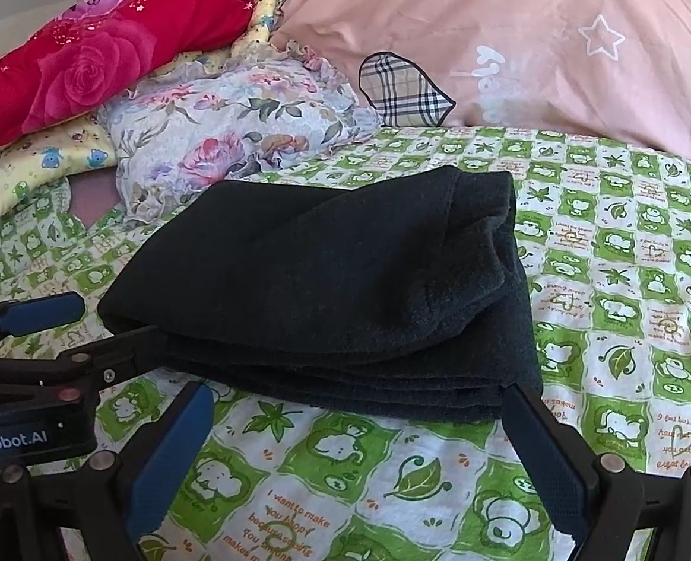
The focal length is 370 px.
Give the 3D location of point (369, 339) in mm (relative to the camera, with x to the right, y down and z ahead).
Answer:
(9, 23, 143)

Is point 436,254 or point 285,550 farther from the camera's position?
point 436,254

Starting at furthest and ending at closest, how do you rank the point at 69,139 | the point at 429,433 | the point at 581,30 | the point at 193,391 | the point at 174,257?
the point at 69,139
the point at 581,30
the point at 174,257
the point at 429,433
the point at 193,391

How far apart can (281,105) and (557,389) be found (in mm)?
529

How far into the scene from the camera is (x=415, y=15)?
0.418 m

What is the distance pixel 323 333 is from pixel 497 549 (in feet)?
0.368

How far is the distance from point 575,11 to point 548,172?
237 mm

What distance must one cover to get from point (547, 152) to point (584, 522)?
415 millimetres

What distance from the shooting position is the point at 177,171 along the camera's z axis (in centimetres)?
44.8

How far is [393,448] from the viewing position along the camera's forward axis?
0.149 meters

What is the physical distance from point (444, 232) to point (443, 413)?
85mm

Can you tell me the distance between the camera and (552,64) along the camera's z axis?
34.8 centimetres

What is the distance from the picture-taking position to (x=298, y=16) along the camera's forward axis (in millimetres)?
510

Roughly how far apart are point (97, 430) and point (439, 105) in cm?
53.3

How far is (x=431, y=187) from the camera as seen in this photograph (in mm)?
180

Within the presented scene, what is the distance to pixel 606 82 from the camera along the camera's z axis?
0.315 meters

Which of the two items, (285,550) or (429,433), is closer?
(285,550)

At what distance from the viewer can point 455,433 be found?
151 mm

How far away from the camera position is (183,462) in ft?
0.273

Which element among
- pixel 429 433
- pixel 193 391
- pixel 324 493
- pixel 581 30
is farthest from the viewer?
pixel 581 30

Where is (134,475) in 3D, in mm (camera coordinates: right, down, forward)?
(-47, 43, 62)

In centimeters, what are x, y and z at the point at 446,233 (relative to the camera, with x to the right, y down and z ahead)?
(4.7, -2.2, 16.4)
